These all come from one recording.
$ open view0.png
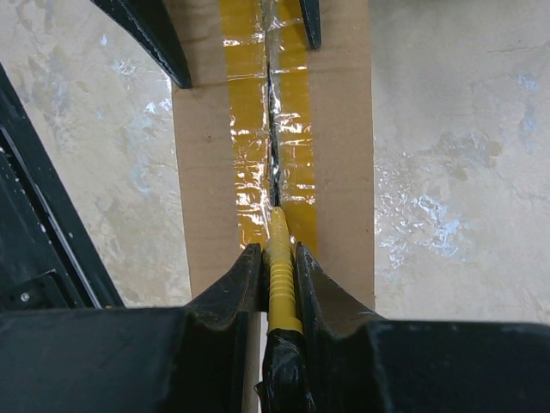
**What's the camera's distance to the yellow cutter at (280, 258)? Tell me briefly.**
The camera is 12.7 centimeters from the yellow cutter at (280, 258).

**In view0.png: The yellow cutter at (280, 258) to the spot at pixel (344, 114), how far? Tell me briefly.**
Around 9.8 centimeters, point to point.

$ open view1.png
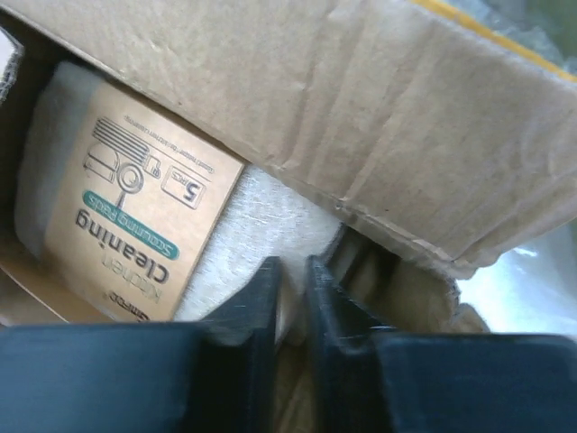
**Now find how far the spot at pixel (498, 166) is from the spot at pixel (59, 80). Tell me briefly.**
About 16.6 centimeters.

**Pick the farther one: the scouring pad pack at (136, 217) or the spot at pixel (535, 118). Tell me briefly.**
The scouring pad pack at (136, 217), it's more distant.

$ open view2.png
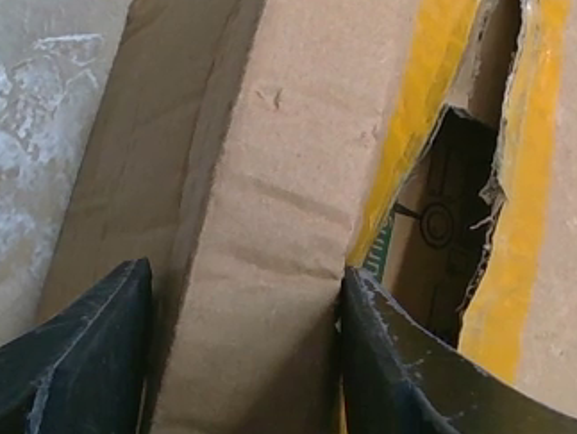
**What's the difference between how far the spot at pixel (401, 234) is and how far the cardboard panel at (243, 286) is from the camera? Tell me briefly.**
About 5.1 centimeters.

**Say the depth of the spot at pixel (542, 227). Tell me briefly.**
16.6 centimeters or so.

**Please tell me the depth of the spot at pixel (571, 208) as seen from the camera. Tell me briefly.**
About 17.2 centimeters.

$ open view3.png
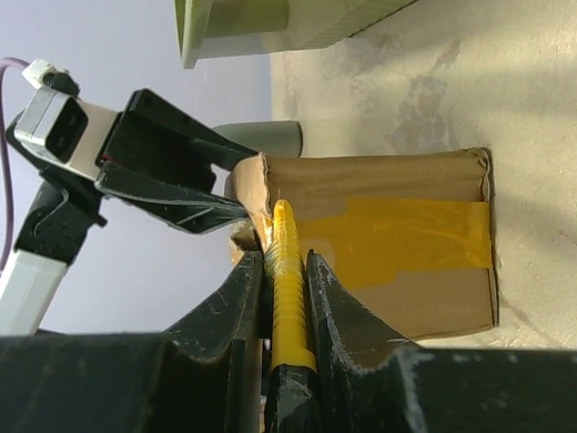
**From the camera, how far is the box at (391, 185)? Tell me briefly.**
It's about 24.7 centimeters away.

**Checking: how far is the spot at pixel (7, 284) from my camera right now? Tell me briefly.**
I'd estimate 44.1 centimeters.

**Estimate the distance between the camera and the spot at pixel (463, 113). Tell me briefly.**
About 28.0 centimeters from the camera.

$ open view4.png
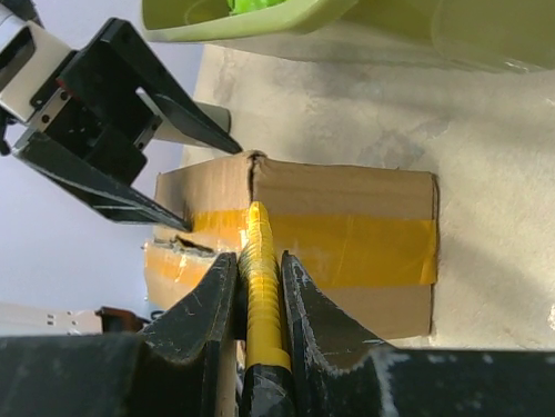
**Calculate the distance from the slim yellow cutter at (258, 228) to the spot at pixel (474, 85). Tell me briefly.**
My estimate is 19.7 centimeters.

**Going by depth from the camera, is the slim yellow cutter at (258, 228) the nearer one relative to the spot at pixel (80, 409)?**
No

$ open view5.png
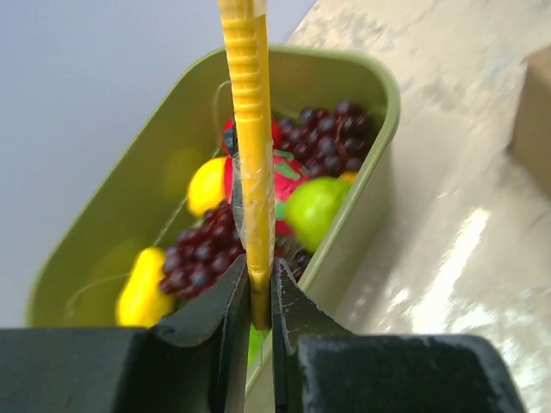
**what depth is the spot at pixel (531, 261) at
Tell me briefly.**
32.6 centimeters.

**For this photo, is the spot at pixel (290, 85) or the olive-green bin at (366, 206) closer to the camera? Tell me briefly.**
The olive-green bin at (366, 206) is closer.

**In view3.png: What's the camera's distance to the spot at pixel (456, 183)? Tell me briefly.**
I'd estimate 25.6 centimeters.

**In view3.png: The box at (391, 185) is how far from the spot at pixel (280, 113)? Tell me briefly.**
About 54.7 centimeters.

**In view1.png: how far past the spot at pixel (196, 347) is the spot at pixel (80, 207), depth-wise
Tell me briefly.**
11.9 centimeters.

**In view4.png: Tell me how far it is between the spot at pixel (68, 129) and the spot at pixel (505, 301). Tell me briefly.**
Just about 30.5 centimeters.

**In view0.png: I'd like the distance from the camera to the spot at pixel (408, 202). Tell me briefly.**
Somewhere near 32.7 centimeters.

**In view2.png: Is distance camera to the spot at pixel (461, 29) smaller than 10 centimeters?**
No

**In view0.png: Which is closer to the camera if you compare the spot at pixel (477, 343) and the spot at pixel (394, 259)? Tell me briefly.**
The spot at pixel (477, 343) is nearer the lens.

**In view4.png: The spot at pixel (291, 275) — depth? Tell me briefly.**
Its depth is about 12.4 centimeters.

